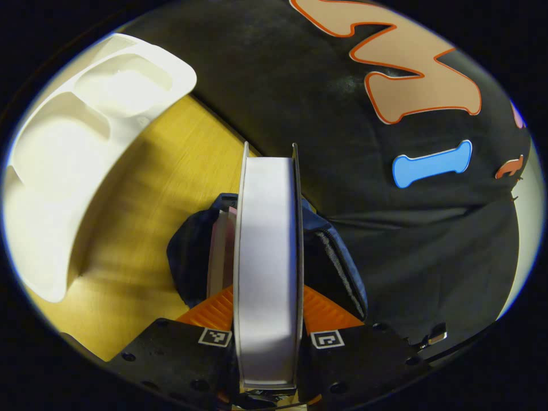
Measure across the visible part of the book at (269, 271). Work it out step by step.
Physical span: about 4.0 cm
Opposite edges: (233, 271), (302, 271)
Apparent span = 302 - 233 = 69 px
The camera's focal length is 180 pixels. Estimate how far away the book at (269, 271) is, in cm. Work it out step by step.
Distance = focal length * physical span / apparent span = 180 * 4.0 / 69 = 10.4 cm
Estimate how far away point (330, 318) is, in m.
0.086
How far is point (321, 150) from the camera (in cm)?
39.5
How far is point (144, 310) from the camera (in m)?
0.186
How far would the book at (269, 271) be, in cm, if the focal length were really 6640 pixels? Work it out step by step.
Distance = focal length * physical span / apparent span = 6640 * 4.0 / 69 = 384.9 cm
